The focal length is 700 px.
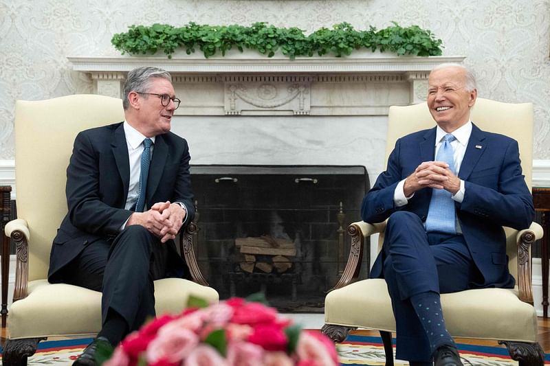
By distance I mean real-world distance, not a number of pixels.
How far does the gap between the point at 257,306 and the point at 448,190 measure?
1661 mm

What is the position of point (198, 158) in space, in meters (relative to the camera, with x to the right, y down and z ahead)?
(-0.49, -0.16, 4.49)

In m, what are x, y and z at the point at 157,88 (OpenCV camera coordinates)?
(-0.46, -0.37, 2.72)

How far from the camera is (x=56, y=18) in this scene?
450 cm

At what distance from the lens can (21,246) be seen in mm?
2475

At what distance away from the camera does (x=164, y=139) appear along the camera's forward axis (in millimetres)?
2797

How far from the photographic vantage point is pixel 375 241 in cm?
445

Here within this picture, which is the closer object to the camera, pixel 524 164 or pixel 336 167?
pixel 524 164

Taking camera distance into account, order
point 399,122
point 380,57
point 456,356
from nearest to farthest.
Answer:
point 456,356 → point 399,122 → point 380,57

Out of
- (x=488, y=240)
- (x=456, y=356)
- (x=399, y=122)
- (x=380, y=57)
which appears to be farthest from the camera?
(x=380, y=57)

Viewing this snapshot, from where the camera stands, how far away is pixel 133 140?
2.70 m

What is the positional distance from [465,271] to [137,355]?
170cm

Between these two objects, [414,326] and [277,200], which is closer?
[414,326]

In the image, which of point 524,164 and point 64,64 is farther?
point 64,64

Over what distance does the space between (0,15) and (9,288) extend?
5.70 feet

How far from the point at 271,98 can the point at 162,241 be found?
2148mm

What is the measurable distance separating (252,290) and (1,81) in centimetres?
210

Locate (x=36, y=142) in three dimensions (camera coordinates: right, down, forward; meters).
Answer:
(-0.94, -0.16, 2.75)

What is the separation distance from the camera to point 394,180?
2773 mm

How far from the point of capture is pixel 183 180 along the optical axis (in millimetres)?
2775

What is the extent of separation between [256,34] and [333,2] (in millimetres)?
623

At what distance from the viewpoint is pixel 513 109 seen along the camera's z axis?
291 cm

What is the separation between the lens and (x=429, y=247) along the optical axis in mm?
2301
